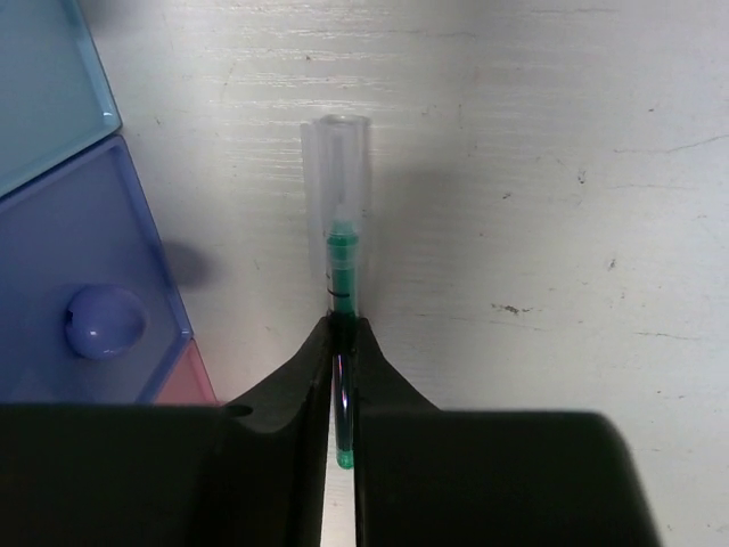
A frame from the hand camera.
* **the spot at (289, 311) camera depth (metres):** 0.149
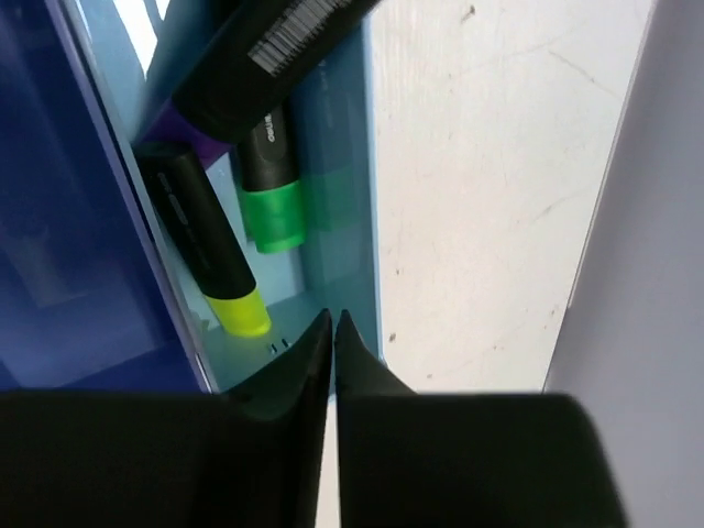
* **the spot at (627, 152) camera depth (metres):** 0.355
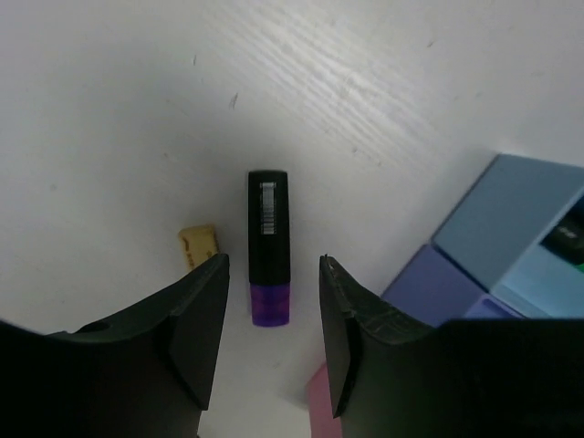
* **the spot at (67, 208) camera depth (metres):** 0.231
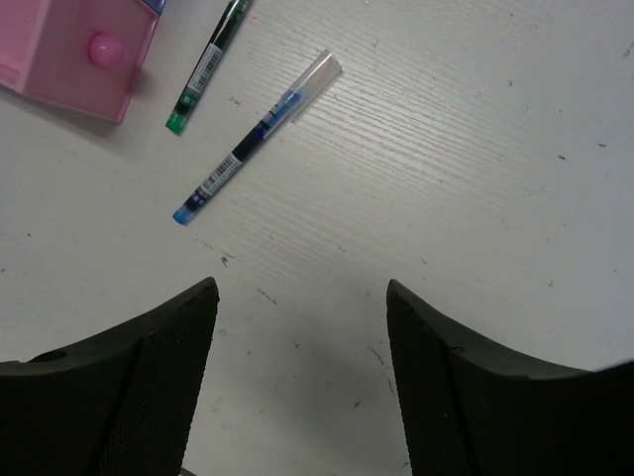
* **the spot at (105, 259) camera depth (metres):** 0.269
